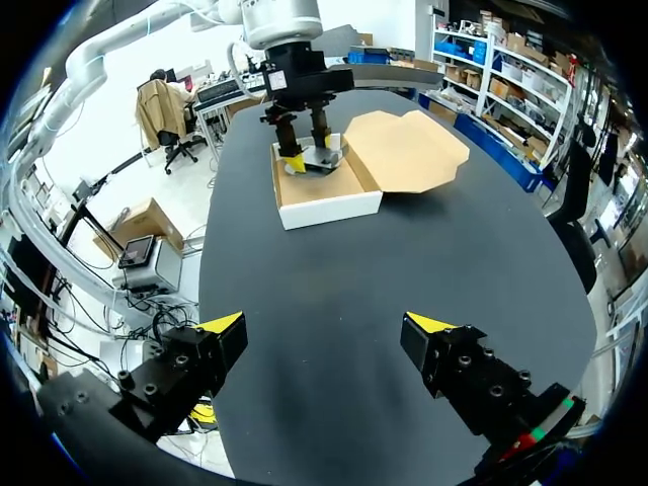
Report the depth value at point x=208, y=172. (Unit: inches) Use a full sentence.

Relative to the camera, point x=208, y=172 sits at a depth of 70.1 inches.

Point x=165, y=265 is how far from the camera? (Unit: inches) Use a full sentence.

The distance between the lens and point x=165, y=265 is 34.7 inches.

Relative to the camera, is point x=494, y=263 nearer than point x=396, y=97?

yep

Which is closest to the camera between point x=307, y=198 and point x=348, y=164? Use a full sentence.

Of point x=307, y=198 and point x=348, y=164, the camera is closer to point x=307, y=198.

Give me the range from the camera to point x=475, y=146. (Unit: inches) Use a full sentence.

Point x=475, y=146 lies at roughly 18.0 inches from the camera.

